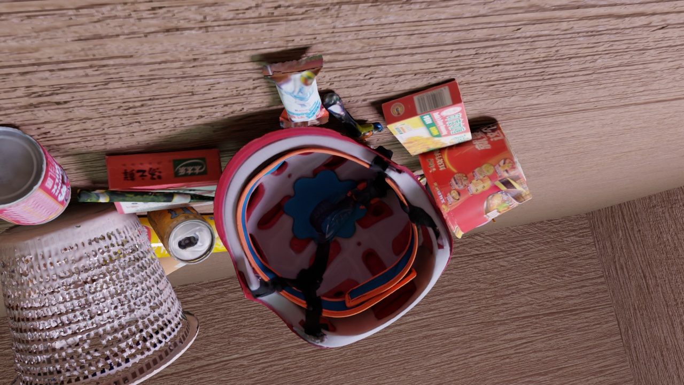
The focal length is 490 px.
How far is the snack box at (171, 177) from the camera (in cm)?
53.6
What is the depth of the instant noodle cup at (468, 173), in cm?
64.7
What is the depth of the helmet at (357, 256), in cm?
53.7
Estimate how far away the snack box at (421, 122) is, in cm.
54.5
